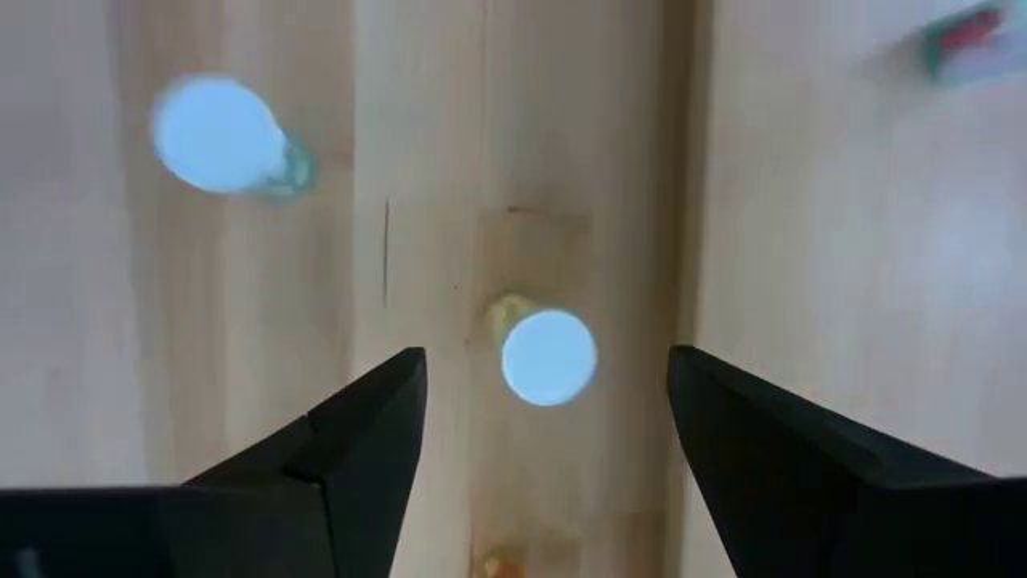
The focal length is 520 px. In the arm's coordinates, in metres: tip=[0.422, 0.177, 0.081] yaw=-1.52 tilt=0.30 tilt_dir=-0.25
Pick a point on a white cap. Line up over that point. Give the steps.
White cap: at (551, 355)
Spot straight below the gripper: (545, 355)
Error right in the image ≈ 0.001 m
Error up in the image ≈ 0.000 m
Image right, in the arm's axes = (cos(yaw), sin(yaw)) = (cos(-1.52), sin(-1.52)) = (0.051, -0.999)
Image up, in the arm's axes = (-sin(yaw), cos(yaw)) = (0.999, 0.051)
Move = error right · image right + error up · image up = 0.001 · (0.051, -0.999) + 0.000 · (0.999, 0.051) = (0.000, -0.001) m
Target = tip + move = (0.422, 0.177) + (0.000, -0.001) = (0.422, 0.176) m
Distance to move = √(0.000² + (-0.001)²) = 0.001 m
Already lined up (within 0.02 m)? 0.001 < 0.02, so yes
